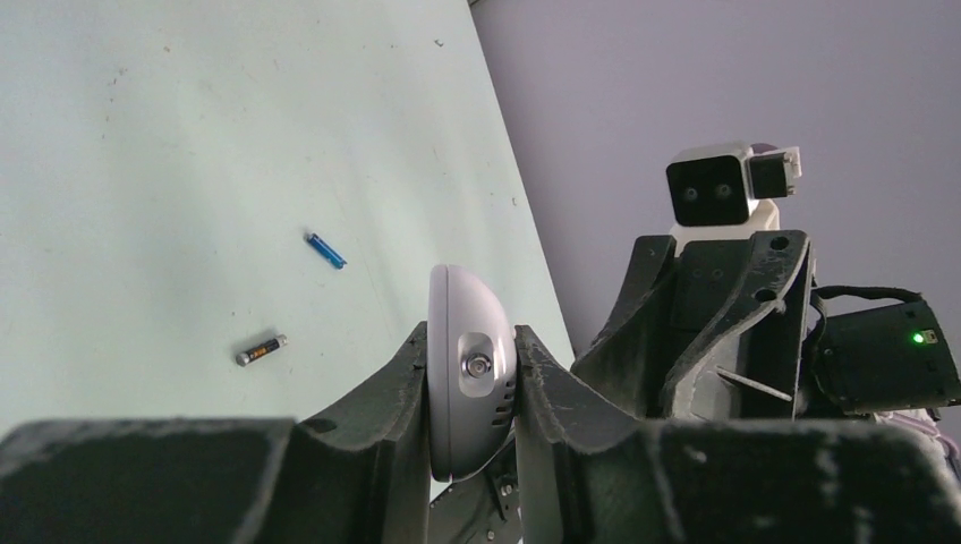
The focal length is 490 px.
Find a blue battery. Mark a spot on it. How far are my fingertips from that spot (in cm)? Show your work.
Where the fingertips would meet: at (478, 335), depth ≈ 14.9 cm
Blue battery: at (319, 244), depth ≈ 45.5 cm
Forward = object depth - fingertip depth = 45.5 - 14.9 = 30.6 cm
Right of the fingertips ≈ -15.3 cm
Down from the fingertips ≈ -4.6 cm
Straight-line distance = √(forward² + right² + down²) = √(30.6² + (-15.3)² + (-4.6)²) = 34.5 cm
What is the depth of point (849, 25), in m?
0.665
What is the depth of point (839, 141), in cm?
68.7
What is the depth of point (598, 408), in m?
0.083
